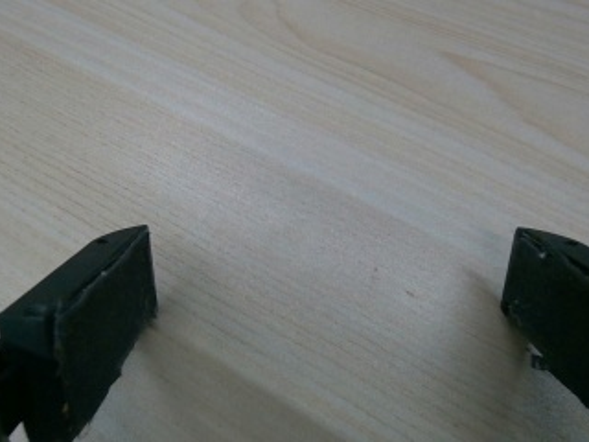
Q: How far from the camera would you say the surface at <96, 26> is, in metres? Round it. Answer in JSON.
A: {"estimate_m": 0.15}
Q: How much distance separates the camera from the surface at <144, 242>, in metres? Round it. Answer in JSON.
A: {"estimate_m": 0.08}
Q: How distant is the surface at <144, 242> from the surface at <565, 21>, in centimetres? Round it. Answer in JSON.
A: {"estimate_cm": 17}
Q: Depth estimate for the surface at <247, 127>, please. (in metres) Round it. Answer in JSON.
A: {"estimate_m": 0.13}
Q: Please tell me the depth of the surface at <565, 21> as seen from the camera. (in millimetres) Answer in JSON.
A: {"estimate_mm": 152}
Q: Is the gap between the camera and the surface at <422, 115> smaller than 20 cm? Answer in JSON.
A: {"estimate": true}
